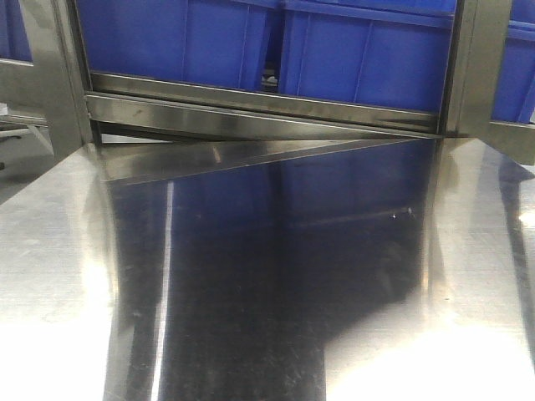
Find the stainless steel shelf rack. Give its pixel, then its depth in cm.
(54, 110), 63.8 cm
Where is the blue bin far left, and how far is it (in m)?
(14, 40), 0.697 m
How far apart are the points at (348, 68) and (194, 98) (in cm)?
26.4
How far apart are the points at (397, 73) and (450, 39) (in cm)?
9.2
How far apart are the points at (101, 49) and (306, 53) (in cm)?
35.1
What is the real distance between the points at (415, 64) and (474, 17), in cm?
11.6
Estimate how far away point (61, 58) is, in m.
0.606
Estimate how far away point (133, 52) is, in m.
0.710
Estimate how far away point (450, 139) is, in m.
0.662
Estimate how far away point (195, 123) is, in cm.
65.8
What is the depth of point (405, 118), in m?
0.699
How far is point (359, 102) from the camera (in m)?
0.714
